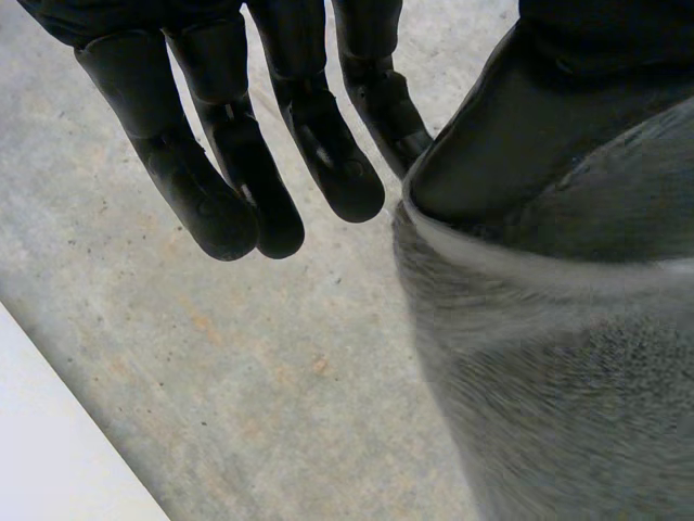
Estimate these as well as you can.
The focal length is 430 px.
How much distance lies between the grey concrete wall at (x=272, y=380) and point (x=22, y=202), point to point in mm?

517

Find the depth of the grey concrete wall at (x=272, y=380). [mm]

677

Can you tell if point (x=420, y=70) is closer to the camera than point (x=427, y=483)? Answer yes or no.

No

What's the range from the camera to point (x=40, y=189) in mm?

714

So how far away from us is point (x=22, y=202) in this picture in mm?

708

